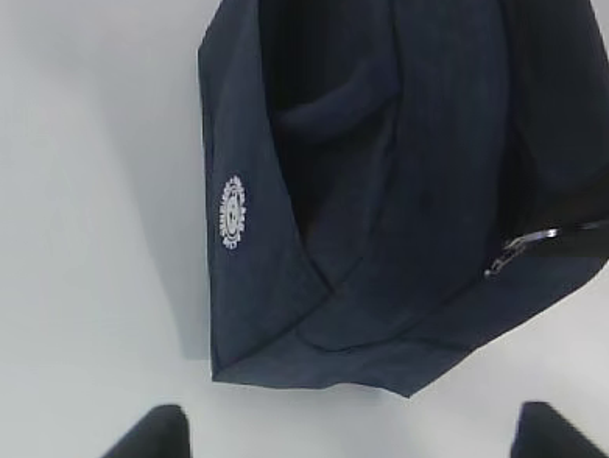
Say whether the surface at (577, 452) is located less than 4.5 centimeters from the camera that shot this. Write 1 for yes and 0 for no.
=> 0
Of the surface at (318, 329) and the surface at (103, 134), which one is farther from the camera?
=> The surface at (103, 134)
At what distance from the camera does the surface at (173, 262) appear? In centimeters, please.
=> About 41.5 centimeters
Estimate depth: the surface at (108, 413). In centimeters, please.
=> About 37.9 centimeters
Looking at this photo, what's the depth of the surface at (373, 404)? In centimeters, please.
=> About 42.2 centimeters
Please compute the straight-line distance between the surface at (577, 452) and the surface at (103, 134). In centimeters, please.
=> About 37.0 centimeters
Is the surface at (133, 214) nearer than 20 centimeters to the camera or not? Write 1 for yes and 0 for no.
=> 0
